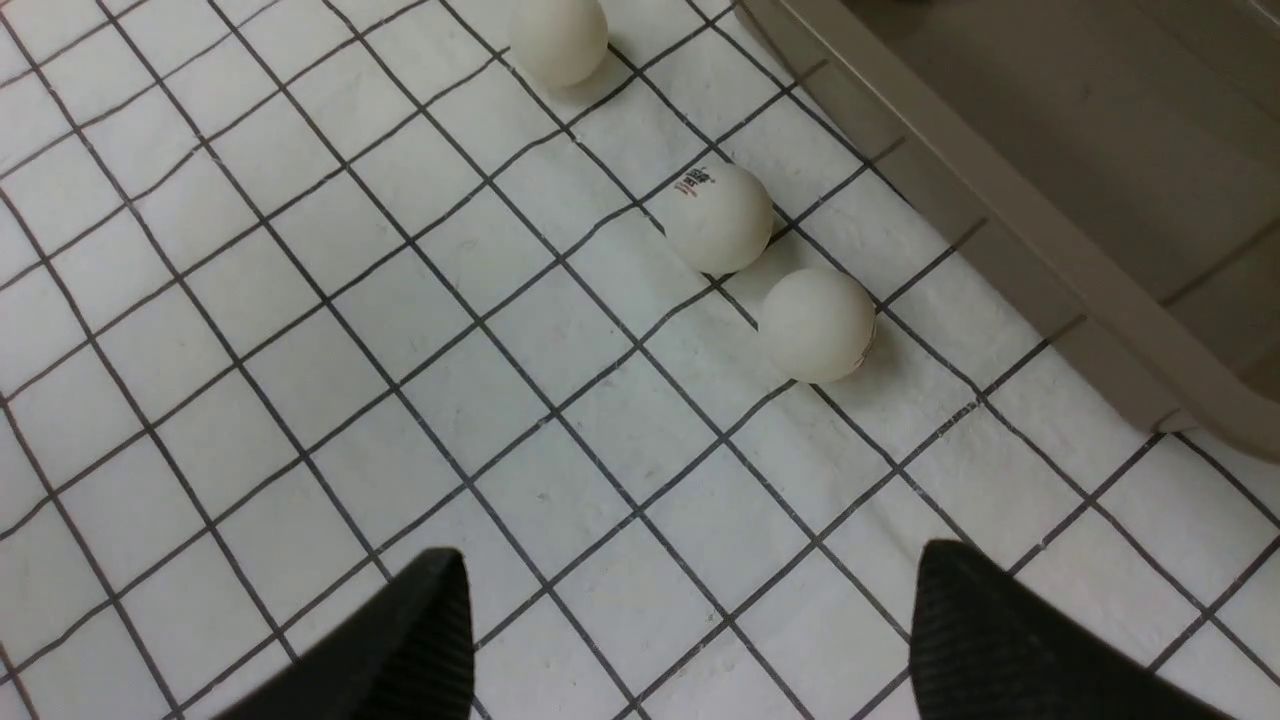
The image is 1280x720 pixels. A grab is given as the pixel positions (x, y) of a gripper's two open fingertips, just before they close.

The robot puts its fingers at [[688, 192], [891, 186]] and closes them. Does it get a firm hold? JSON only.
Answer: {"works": false, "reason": "slips"}

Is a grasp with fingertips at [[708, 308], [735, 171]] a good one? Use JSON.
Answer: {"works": true}

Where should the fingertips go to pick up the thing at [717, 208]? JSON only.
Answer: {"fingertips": [[639, 241], [802, 234]]}

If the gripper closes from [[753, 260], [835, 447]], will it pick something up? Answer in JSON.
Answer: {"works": false, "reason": "blocked"}

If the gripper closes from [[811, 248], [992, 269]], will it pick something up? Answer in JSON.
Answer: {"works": false, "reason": "misses"}

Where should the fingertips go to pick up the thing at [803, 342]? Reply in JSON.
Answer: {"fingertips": [[729, 327], [897, 360]]}

